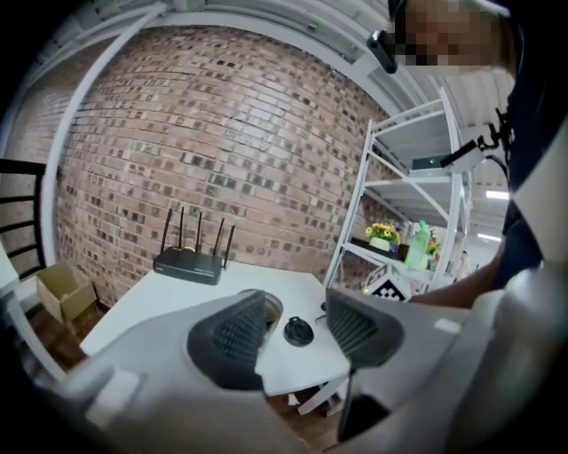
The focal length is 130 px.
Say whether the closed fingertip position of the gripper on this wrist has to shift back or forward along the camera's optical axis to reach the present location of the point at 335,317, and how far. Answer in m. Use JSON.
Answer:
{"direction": "back", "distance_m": 0.030}

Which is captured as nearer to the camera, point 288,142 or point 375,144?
point 288,142

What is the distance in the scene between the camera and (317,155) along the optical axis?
2.421ft

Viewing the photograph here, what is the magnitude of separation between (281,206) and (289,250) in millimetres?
264

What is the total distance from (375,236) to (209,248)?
3.050 feet

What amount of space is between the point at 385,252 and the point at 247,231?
2.411 feet

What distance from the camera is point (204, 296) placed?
35.7cm

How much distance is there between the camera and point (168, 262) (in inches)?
14.66

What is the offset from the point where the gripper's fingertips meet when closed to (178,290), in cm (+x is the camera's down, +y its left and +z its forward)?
(15.4, 35.0, 21.8)

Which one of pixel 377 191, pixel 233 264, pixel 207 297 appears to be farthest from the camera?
pixel 377 191

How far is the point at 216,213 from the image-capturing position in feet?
2.035

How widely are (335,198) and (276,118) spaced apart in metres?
0.593

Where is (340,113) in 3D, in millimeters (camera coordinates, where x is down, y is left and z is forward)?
(-788, -372, 738)

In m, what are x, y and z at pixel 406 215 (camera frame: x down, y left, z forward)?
(-0.087, -1.142, 1.034)

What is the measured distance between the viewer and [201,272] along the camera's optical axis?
0.406 m

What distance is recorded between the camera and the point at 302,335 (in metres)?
0.293

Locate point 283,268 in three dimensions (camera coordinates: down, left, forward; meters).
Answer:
(0.262, 0.022, 0.781)

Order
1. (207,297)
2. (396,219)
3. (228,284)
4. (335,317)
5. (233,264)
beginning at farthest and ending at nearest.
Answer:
(396,219) > (233,264) > (228,284) > (207,297) > (335,317)

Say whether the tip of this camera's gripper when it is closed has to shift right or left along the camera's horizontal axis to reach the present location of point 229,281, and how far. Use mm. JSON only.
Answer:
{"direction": "left", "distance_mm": 244}

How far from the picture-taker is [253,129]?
0.605m

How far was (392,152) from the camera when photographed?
2.791 ft

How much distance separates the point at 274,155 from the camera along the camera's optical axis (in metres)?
0.664

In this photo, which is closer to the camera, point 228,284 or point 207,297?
point 207,297

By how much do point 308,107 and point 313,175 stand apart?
17.58 inches

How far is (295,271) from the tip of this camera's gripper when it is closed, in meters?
0.743

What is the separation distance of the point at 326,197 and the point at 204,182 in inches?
26.89

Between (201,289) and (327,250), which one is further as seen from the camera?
(327,250)
